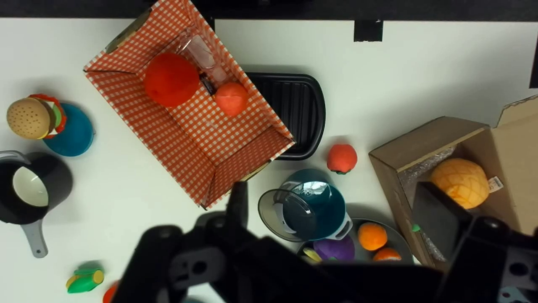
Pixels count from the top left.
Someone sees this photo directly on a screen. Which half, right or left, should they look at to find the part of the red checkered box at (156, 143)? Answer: left
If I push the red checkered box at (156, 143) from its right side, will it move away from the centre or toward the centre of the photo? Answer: away from the centre
